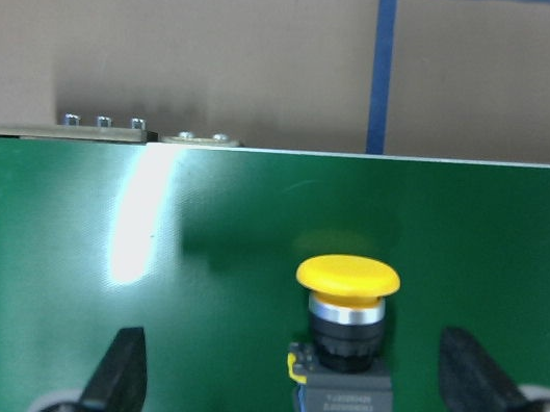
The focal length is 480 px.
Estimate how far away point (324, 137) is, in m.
0.273
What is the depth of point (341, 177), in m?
0.205
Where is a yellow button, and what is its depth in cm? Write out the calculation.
Pixel: (347, 281)
Edges: (298, 281), (399, 281)
Apparent size = 399 - 298 = 101 px
True size ≈ 4.3 cm
Depth = focal length * true size / apparent size = 480 * 4.3 / 101 = 20.4 cm
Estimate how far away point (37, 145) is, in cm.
20.4
